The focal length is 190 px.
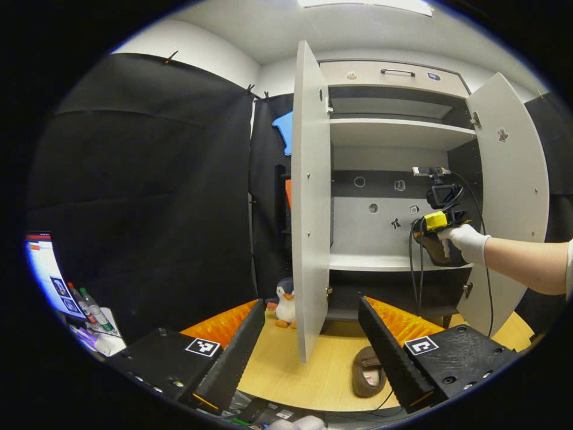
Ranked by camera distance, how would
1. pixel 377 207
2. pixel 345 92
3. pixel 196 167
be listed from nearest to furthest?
pixel 345 92, pixel 377 207, pixel 196 167

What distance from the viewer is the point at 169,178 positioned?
0.713 m

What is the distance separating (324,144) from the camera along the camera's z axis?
15.60 inches

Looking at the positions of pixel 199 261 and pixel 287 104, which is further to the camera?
pixel 287 104

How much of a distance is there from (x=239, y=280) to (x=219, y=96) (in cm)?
126.0

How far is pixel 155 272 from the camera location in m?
0.647

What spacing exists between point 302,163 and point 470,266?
569mm

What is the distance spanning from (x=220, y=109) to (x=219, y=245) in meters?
0.859

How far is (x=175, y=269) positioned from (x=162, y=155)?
56.6 cm

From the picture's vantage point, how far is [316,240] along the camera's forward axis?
34.9 cm

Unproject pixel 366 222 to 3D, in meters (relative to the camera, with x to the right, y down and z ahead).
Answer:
(0.319, 0.034, 0.713)

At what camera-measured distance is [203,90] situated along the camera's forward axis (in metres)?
0.728

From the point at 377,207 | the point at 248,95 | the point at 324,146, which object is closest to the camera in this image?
the point at 324,146

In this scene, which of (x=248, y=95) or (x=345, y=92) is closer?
(x=345, y=92)

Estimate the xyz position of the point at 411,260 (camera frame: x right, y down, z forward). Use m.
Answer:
(0.342, 0.145, 0.432)

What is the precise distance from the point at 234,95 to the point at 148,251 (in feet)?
3.464

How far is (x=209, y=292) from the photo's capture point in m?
0.909

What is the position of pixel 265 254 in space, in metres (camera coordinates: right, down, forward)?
(-0.142, 0.300, 1.247)

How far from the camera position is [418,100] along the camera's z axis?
16.94 inches

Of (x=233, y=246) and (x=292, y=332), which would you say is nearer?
(x=292, y=332)

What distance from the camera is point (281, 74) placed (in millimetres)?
1102

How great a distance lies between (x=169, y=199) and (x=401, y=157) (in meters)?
0.995

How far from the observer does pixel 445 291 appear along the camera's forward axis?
46.5 cm
